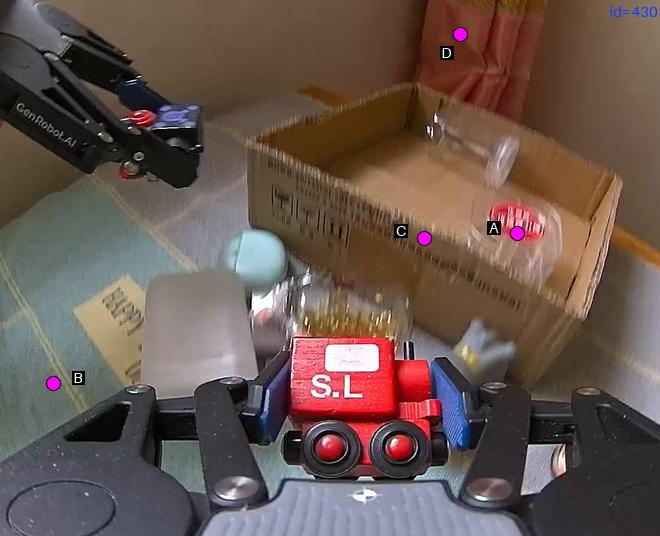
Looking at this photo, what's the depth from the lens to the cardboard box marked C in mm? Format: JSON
{"answer_mm": 243}
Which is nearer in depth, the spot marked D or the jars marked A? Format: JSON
{"answer": "jars marked A"}
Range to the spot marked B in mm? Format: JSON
{"answer_mm": 226}
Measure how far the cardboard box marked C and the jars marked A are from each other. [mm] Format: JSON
{"answer_mm": 89}
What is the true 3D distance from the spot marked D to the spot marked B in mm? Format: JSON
{"answer_mm": 828}
